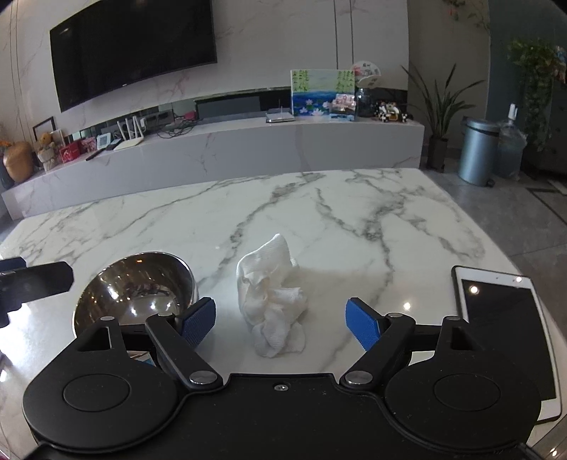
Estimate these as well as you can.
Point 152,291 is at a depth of 10.3 inches.
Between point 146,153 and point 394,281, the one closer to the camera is point 394,281.
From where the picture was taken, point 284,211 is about 17.1 inches away.
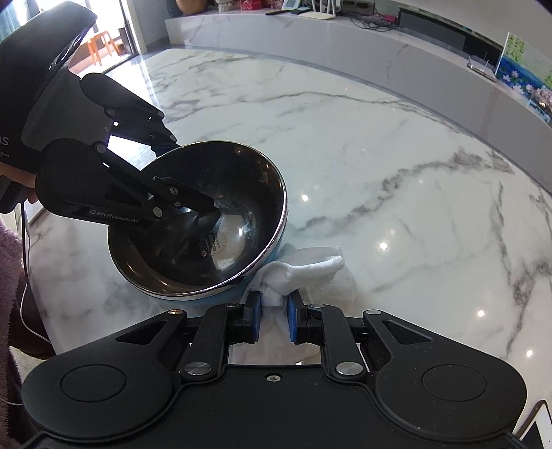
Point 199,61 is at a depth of 19.5 inches.
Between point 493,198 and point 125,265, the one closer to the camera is point 125,265.
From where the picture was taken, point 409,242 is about 8.6 inches away.
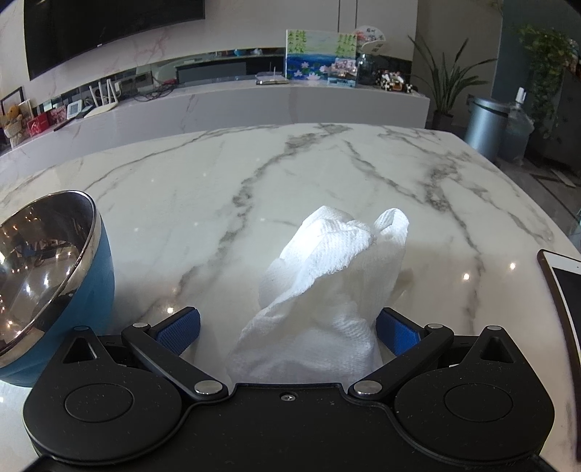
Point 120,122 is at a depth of 43.2 inches.
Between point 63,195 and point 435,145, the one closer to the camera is point 63,195.
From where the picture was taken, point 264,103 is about 46.6 inches away.
